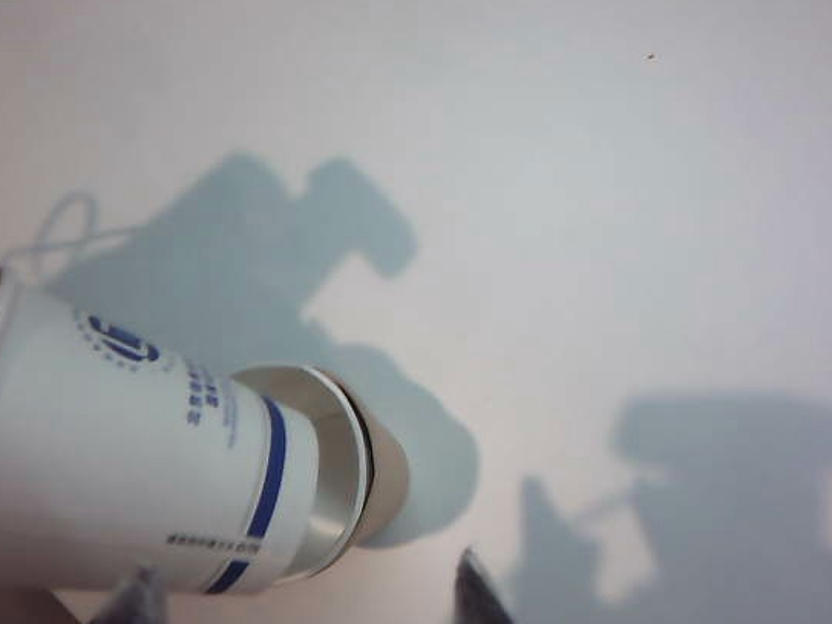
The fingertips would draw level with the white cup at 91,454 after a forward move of 49 mm.
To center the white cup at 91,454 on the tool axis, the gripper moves 55 mm to the left and 28 mm down.
